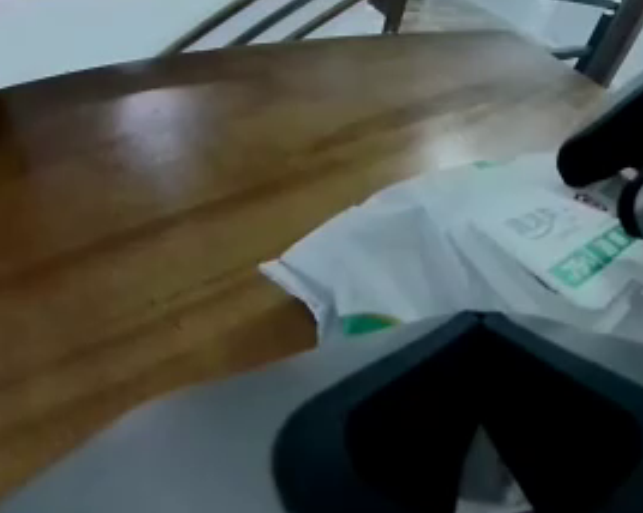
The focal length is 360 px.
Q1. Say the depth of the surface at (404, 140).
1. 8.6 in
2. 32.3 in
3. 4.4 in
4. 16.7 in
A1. 1

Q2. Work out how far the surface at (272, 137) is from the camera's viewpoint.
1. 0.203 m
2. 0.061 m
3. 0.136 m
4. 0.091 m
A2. 1

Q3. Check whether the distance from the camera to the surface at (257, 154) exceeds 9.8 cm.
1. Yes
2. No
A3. 1

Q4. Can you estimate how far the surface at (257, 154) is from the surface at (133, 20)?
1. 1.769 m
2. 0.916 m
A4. 1

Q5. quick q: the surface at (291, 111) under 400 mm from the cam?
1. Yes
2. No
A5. 1

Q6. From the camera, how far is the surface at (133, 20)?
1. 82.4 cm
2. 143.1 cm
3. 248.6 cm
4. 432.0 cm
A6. 2

